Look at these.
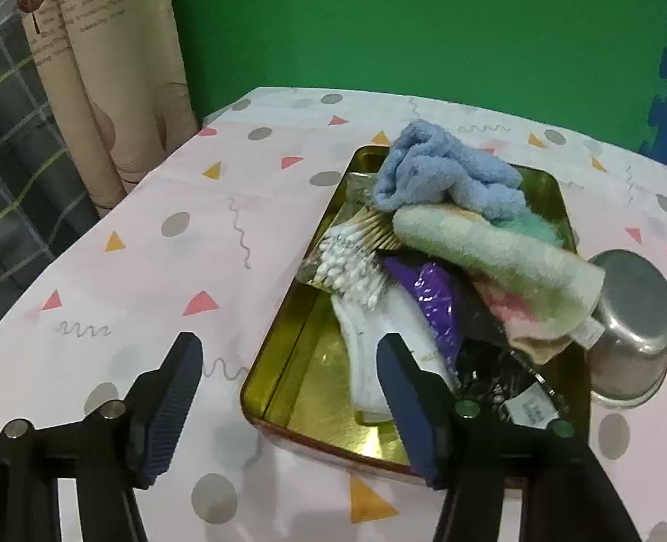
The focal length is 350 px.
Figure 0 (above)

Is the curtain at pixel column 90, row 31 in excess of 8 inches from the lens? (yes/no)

Yes.

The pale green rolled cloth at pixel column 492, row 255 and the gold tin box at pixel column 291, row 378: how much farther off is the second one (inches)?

2 inches.

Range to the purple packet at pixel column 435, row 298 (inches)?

8 inches.

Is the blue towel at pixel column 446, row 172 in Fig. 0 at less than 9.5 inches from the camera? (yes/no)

Yes.

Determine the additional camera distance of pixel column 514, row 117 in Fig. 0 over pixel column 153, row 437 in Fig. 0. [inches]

13 inches.

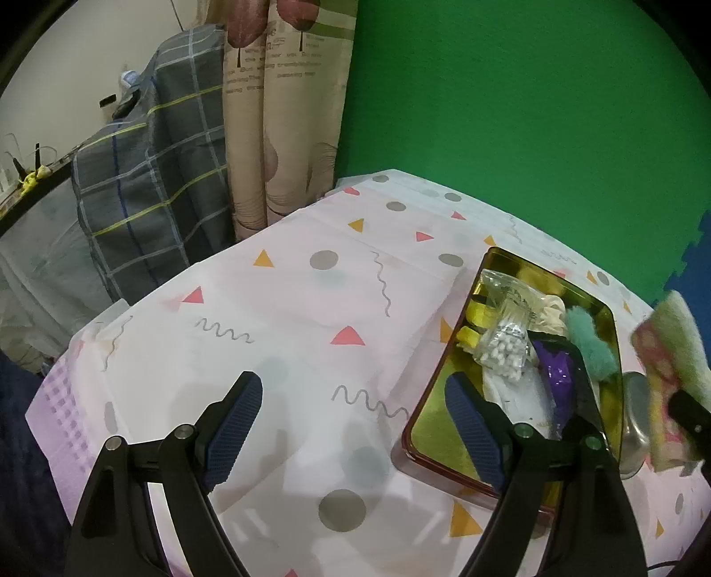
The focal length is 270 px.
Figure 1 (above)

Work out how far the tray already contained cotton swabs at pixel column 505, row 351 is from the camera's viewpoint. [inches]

7 inches.

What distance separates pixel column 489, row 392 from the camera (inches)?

7 inches.

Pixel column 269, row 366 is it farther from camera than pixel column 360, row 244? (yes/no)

No.

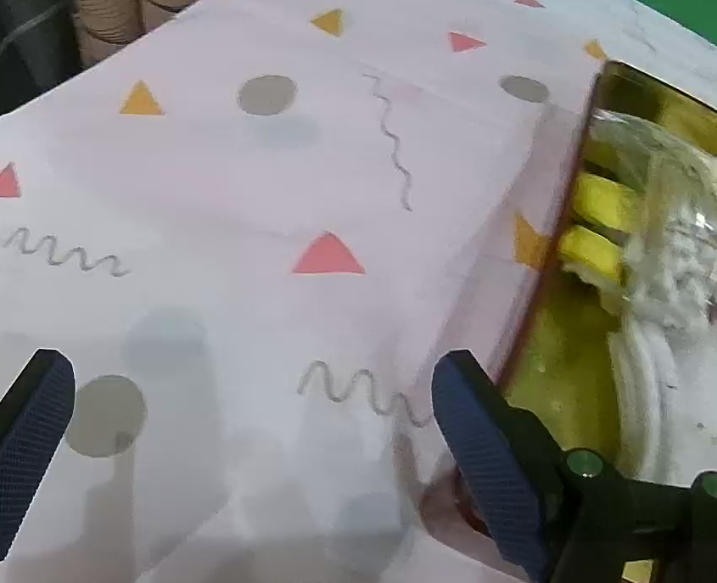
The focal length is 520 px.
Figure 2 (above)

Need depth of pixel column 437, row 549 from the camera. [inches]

6 inches.

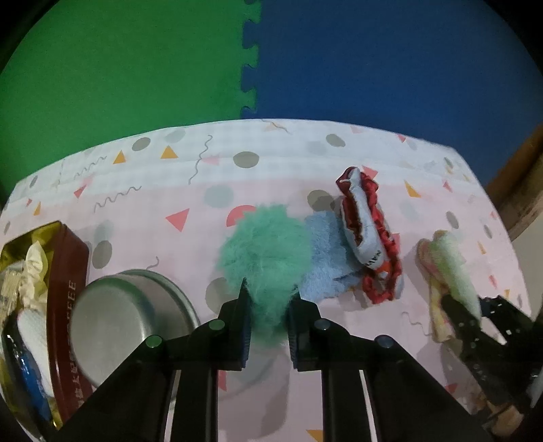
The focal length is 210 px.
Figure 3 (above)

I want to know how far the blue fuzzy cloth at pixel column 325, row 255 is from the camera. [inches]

6 inches.

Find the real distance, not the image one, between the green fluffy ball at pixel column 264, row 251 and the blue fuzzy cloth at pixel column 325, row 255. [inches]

2 inches.

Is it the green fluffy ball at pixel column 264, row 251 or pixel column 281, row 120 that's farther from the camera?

Pixel column 281, row 120.

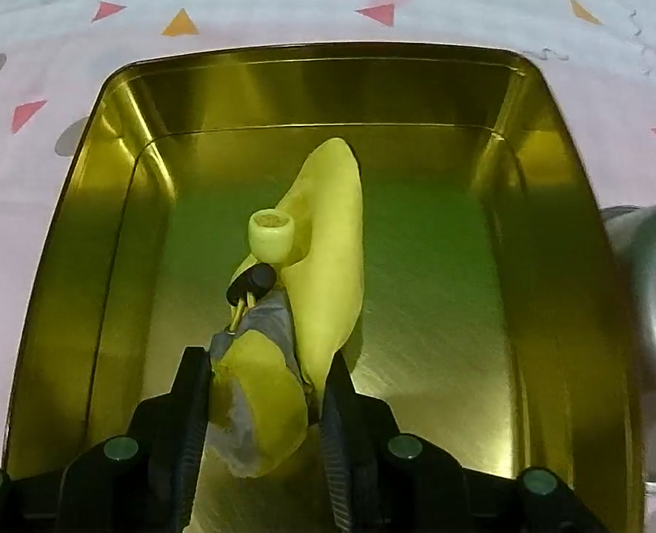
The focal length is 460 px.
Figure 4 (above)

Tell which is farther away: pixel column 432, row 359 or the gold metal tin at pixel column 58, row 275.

Pixel column 432, row 359.

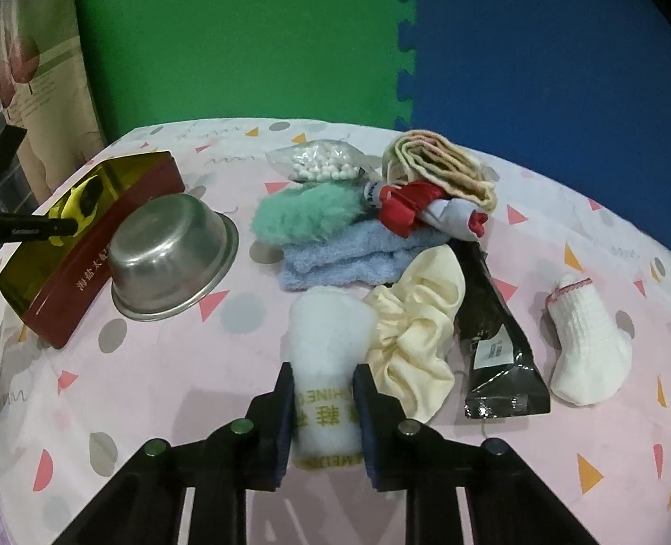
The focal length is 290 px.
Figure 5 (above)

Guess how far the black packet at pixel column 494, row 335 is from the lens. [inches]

5 inches.

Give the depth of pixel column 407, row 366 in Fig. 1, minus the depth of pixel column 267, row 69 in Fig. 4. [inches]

2 inches.

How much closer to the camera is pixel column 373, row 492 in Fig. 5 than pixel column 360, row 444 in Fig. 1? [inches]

2 inches.

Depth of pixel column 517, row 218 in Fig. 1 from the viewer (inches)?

16 inches.

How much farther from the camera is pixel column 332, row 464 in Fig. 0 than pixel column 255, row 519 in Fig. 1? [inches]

2 inches.

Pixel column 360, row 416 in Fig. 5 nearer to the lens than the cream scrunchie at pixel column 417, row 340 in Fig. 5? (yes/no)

Yes.

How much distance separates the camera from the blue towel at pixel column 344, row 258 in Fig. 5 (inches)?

7 inches.

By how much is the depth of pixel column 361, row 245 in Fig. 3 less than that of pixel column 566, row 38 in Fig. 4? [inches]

4 inches.

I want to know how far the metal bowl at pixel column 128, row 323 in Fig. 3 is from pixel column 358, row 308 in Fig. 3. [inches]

7 inches.

